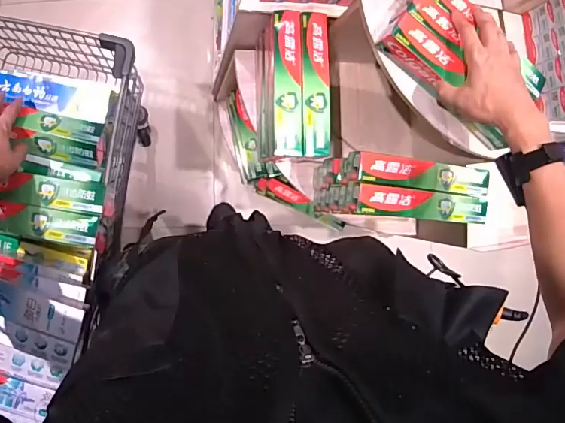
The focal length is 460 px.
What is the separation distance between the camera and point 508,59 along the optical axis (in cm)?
52.5

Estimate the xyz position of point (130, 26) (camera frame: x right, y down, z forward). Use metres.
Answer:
(-0.522, -0.629, 1.432)

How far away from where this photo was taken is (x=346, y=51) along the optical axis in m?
0.941

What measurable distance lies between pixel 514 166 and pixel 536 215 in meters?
0.067

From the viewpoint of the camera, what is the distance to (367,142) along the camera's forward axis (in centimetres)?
97.0

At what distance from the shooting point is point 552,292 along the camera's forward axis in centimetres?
42.4

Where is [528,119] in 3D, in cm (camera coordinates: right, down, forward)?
(28.6, -10.1, 47.3)

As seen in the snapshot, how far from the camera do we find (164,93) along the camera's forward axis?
4.782ft

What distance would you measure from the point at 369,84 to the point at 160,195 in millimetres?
806

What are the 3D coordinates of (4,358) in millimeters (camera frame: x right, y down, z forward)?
(-384, 214, 538)

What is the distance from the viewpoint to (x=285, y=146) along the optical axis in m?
0.710

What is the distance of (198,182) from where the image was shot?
1.495m

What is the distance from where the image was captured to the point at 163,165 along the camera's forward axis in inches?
57.62

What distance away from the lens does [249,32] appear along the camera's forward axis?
862 mm
